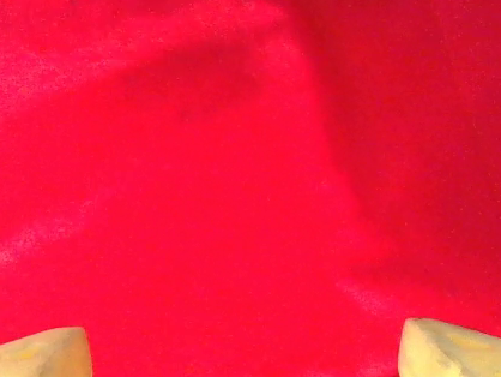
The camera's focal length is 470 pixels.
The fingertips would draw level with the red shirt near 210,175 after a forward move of 53 mm.
